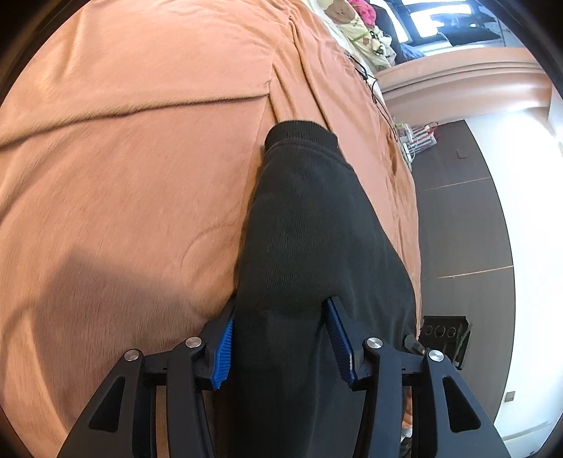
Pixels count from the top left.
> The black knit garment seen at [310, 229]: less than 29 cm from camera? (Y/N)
Y
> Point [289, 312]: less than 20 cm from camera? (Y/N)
Y
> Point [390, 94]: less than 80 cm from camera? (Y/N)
N
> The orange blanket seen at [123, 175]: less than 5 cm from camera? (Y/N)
N
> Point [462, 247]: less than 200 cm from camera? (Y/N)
Y
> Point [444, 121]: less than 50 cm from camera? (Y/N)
N
